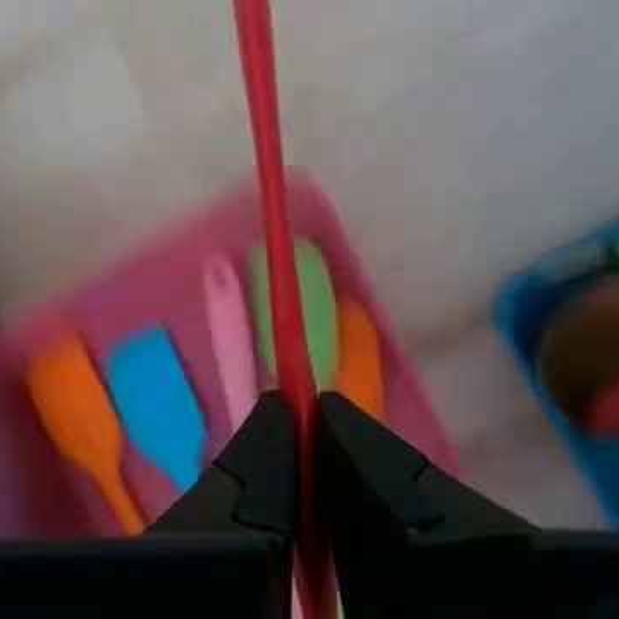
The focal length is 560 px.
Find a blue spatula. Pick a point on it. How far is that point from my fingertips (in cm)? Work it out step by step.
Where the fingertips would meet: pixel (295, 412), depth ≈ 11.0 cm
Blue spatula: pixel (157, 399), depth ≈ 27.6 cm
Forward = object depth − fingertip depth = 27.6 − 11.0 = 16.6 cm
Right of the fingertips ≈ -5.3 cm
Down from the fingertips ≈ 2.3 cm
Distance = √(forward² + right² + down²) = √(16.6² + (-5.3)² + 2.3²) = 17.6 cm
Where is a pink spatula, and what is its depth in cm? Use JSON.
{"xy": [231, 336], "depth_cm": 26.5}
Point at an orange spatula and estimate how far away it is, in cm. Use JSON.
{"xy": [83, 422], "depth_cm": 28.4}
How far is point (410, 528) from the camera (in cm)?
5.8
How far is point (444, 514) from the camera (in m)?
0.061
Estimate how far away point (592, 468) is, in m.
0.233
